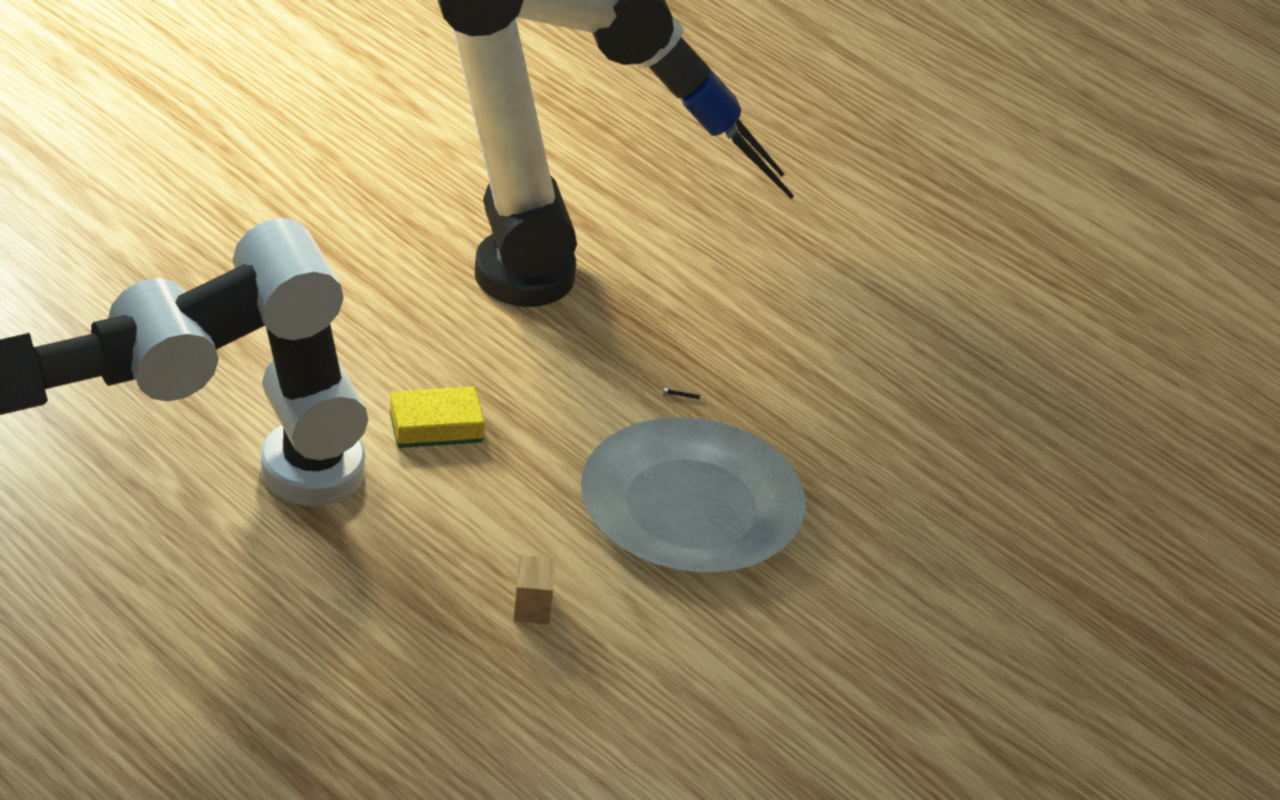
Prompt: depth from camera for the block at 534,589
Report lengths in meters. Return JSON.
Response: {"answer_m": 3.01}

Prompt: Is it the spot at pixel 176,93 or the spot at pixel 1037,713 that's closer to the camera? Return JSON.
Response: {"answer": "spot at pixel 1037,713"}

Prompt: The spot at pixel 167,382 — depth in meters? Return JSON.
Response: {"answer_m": 2.92}

